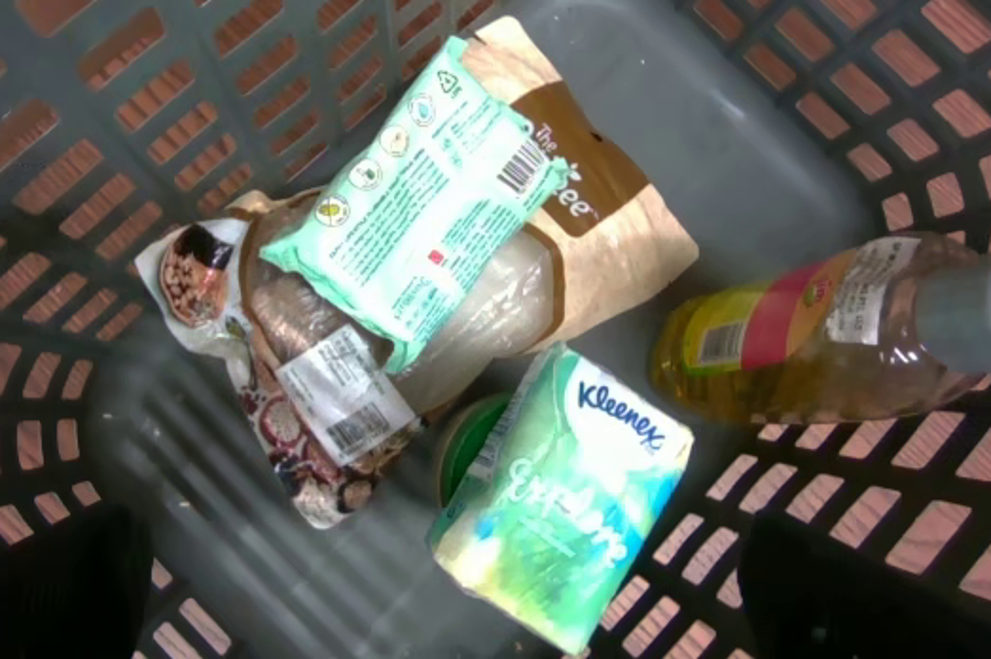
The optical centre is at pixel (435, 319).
quick one: x, y, z of the white barcode label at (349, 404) from the camera in centimetres? axes x right, y down, z forward.

(-3.5, 3.5, 25.3)

Measured from the camera, what are the coordinates of the green wipes pack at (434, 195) along x right, y down, z forward? Please use centimetres.

(0.0, -5.0, 24.9)

Tell me the coordinates of the oil bottle in the camera's frame of reference, where the axes are x right, y down, z forward, in centimetres.

(12.1, 0.6, 17.4)

